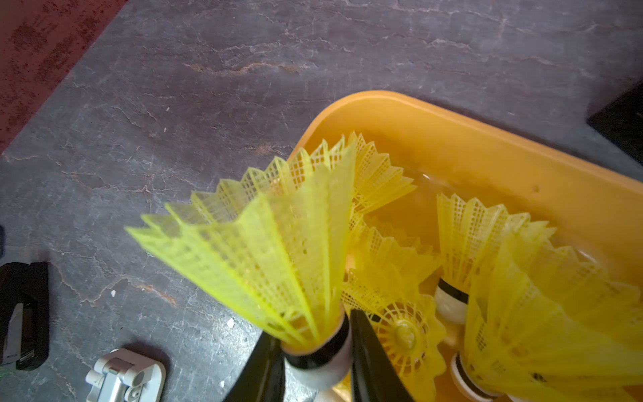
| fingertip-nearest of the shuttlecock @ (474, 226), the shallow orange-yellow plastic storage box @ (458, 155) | shuttlecock |
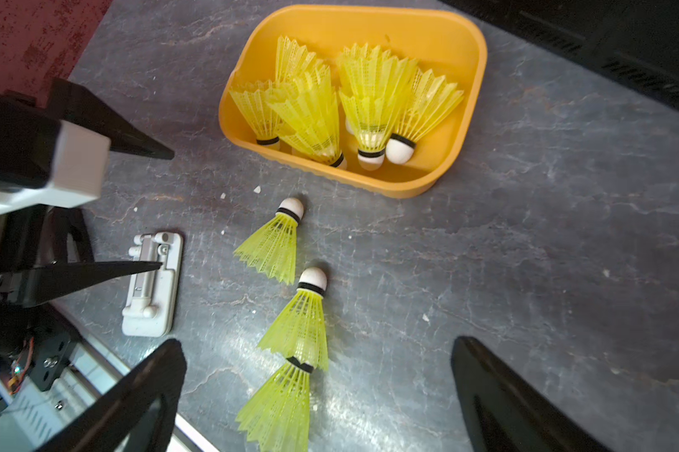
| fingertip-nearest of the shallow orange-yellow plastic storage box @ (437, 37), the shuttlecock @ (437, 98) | shuttlecock |
